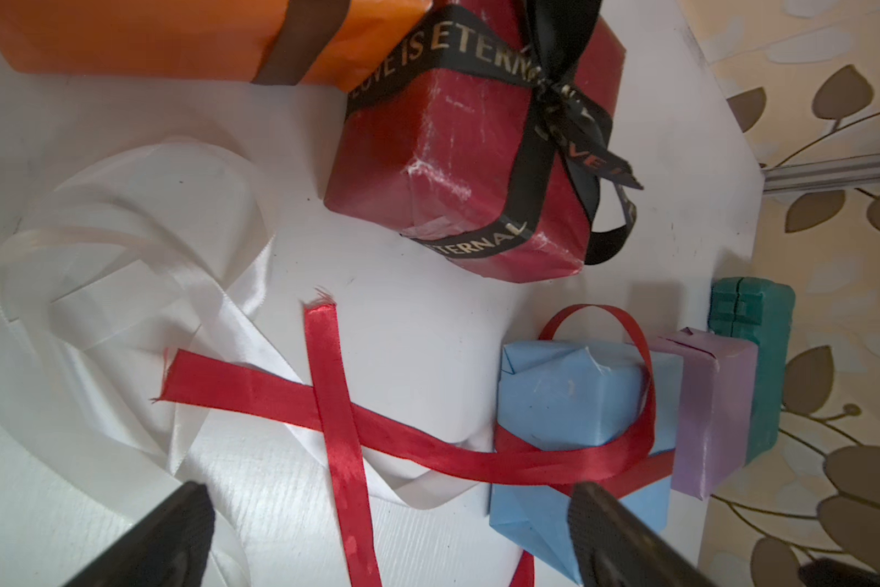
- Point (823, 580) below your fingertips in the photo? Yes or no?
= yes
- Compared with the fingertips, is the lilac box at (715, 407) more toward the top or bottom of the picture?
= top
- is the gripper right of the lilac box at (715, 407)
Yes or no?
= no
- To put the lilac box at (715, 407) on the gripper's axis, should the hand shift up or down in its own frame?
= down
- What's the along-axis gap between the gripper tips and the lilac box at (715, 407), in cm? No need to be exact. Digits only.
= 20
